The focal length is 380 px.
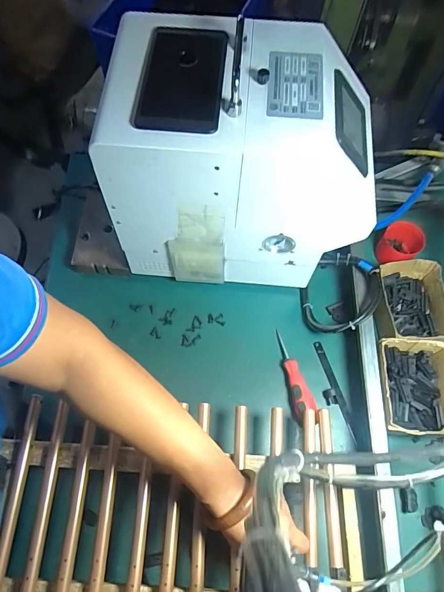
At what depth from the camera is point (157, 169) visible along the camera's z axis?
0.457 m

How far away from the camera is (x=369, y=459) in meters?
0.385

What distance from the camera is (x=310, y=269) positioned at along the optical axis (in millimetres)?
620

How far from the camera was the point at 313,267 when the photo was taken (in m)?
0.613

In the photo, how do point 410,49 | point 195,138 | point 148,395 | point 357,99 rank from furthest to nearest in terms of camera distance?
point 410,49 → point 357,99 → point 195,138 → point 148,395

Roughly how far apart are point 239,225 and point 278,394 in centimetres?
26.4

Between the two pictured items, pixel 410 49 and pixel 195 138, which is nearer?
pixel 195 138

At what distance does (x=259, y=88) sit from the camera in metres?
0.476

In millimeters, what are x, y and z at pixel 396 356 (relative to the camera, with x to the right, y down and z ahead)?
(261, 93, 580)

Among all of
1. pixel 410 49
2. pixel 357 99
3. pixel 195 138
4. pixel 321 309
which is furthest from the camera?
pixel 410 49

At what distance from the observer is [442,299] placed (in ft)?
2.040

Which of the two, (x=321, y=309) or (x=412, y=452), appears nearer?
(x=412, y=452)

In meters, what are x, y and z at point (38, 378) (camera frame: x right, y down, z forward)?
(-0.166, 0.075, 0.335)

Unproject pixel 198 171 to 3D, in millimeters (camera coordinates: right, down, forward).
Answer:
(-27, -137, 454)

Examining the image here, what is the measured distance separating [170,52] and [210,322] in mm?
368

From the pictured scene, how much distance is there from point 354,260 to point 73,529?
1.857 feet

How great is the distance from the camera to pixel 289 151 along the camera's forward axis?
1.526ft

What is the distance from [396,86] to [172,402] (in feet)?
3.477

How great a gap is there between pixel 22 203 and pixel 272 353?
1.846m

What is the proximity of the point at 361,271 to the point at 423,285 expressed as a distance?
12.3cm

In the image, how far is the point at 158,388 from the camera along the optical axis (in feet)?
1.312

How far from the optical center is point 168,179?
0.469 metres

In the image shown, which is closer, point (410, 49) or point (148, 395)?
point (148, 395)
